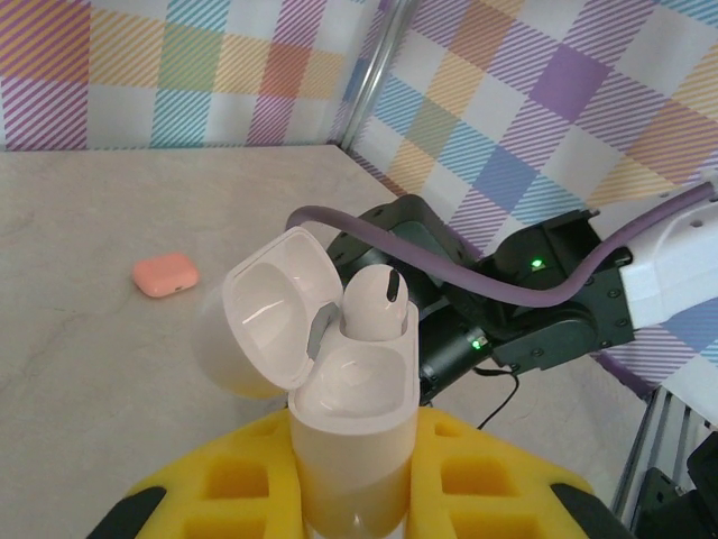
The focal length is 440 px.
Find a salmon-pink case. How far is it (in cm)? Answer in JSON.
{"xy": [163, 275], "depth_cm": 42.8}
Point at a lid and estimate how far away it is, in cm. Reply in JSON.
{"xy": [252, 328], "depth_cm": 7.1}
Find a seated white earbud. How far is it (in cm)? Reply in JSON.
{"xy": [375, 303], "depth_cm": 9.1}
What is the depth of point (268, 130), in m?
0.801
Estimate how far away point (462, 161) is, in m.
0.821
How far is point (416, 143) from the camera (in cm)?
87.3
